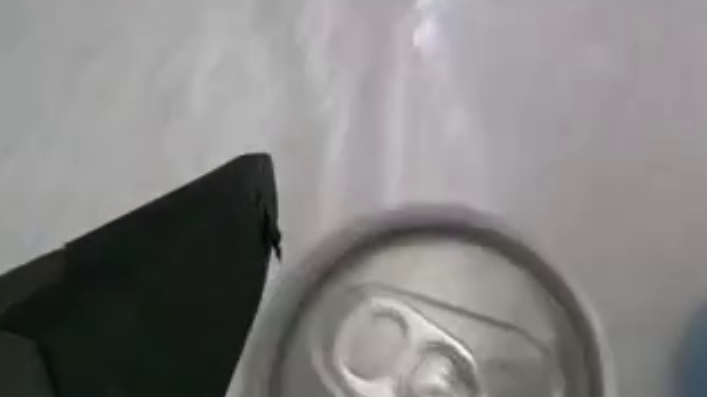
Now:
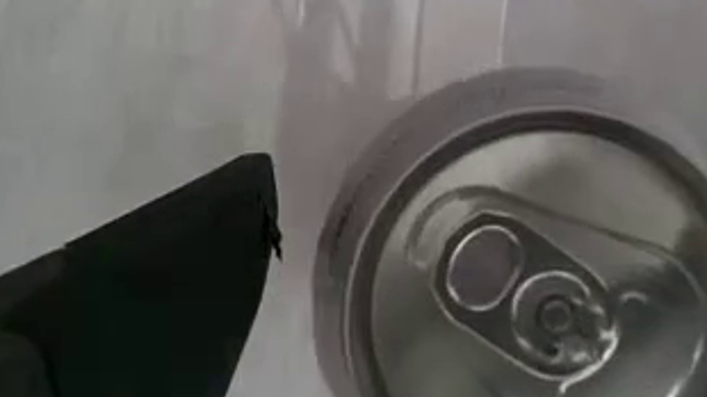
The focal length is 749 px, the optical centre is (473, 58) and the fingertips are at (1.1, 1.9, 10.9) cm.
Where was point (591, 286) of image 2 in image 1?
[467, 364]
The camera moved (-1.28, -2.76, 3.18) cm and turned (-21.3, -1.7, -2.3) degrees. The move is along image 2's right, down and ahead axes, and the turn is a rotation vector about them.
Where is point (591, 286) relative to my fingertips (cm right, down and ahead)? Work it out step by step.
Match in image 1: (467, 364)
Lens distortion: small
Without the rotation = (467, 364) rotated by (21.3, 1.7, 2.3) degrees = (483, 70)
Parallax in y = 70 - 286 = -216 px
Pixels from centre = 70 - 58 = 12 px
Depth = (focal length * move down - pixels from centre * move ahead) / parallax = (749 * (-2.76) - 12 * 3.18) / (-216) = (-2067.24 - 38.16) / (-216) = -2105.4 / (-216) = 9.7 cm
Right of the camera = (x - centre x) * depth / focal length = (591 - 473) * 9.7 / 749 = 1.5 cm
Down from the camera = (y - centre y) * depth / focal length = (286 - 58) * 9.7 / 749 = 3.0 cm
Offset = (right, down, depth) - fingertips = (1.5, 3.0, 9.7) - (1.1, 1.9, 10.9) = (0.4, 1.1, -1.2) cm
Between the fingers? yes
